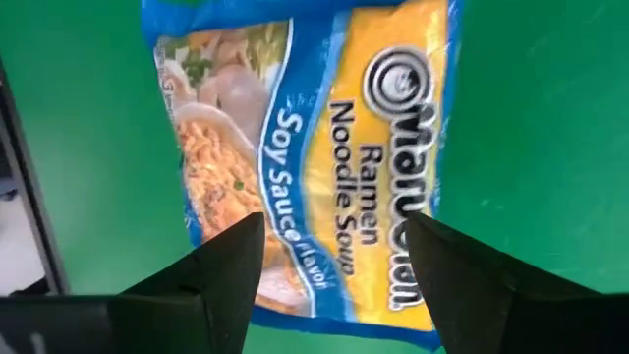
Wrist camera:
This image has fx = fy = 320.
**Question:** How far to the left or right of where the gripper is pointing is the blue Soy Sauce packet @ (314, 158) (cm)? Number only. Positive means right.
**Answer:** -1.0

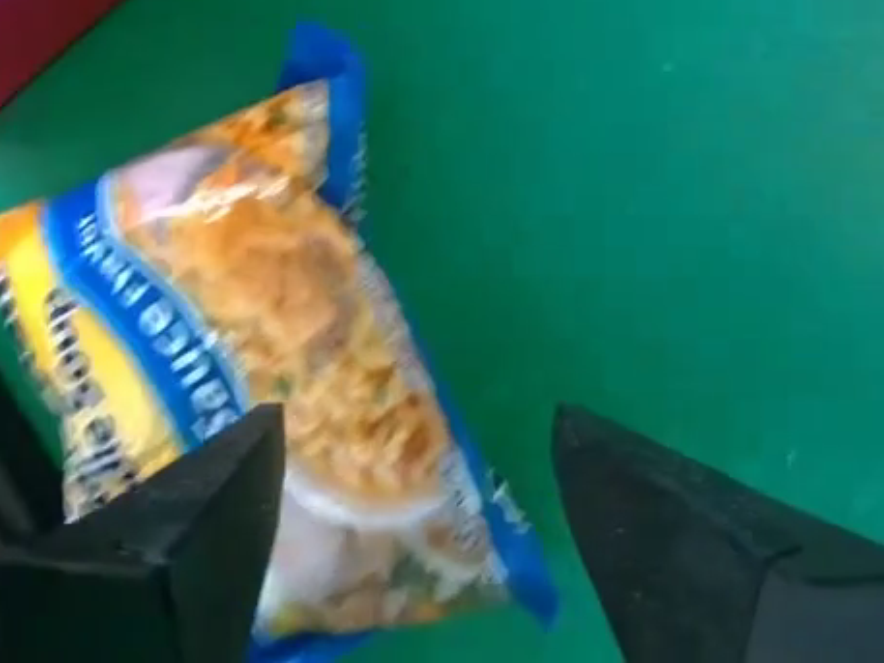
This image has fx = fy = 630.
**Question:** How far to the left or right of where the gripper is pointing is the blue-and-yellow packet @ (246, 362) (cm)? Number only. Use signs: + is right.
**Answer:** -3.4

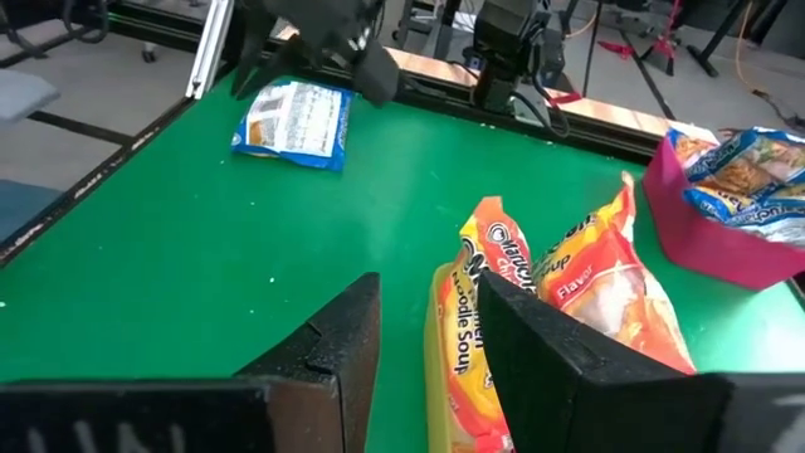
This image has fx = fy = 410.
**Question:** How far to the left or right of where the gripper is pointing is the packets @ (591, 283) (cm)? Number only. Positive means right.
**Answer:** 7.9

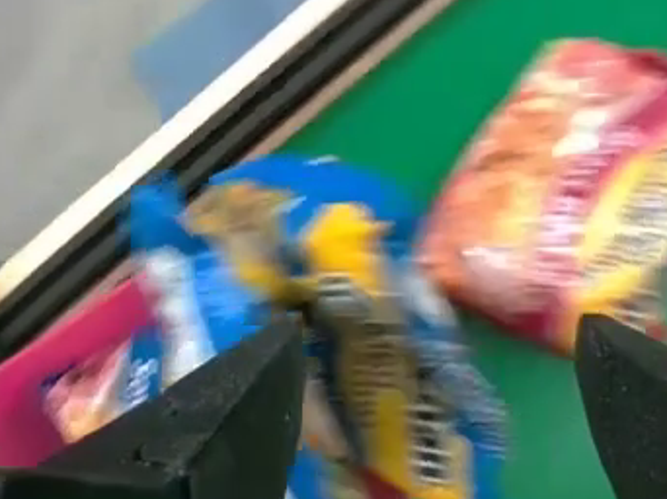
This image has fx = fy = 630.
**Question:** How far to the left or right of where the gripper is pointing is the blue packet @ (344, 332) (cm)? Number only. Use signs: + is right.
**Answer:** -2.3

